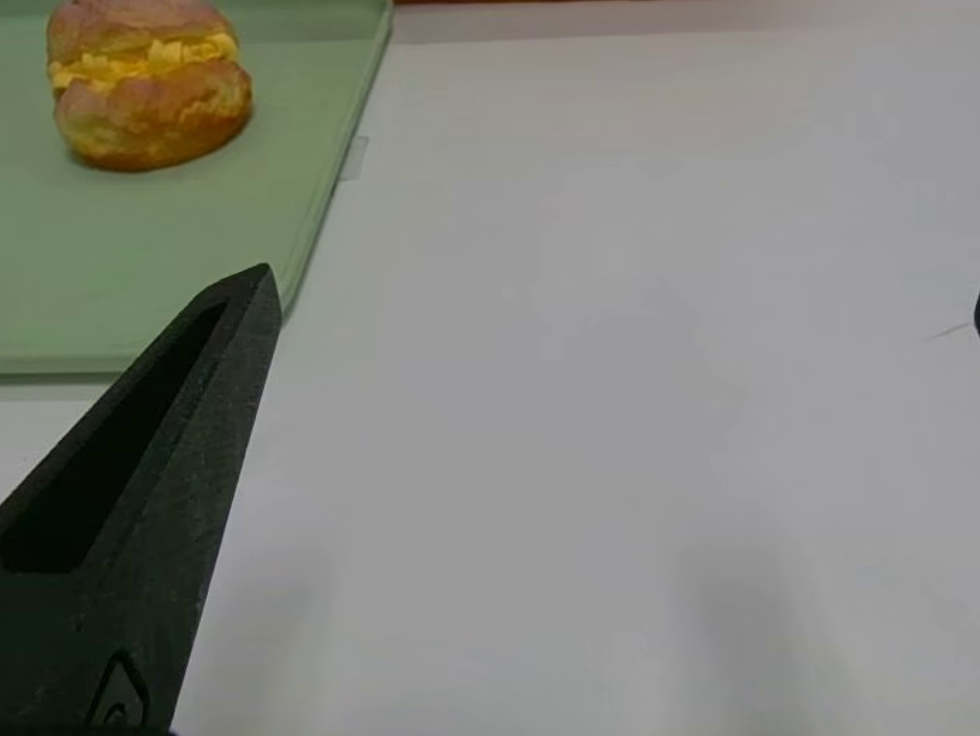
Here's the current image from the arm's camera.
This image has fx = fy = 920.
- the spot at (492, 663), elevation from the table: 0 millimetres
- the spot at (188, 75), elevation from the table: 33 millimetres
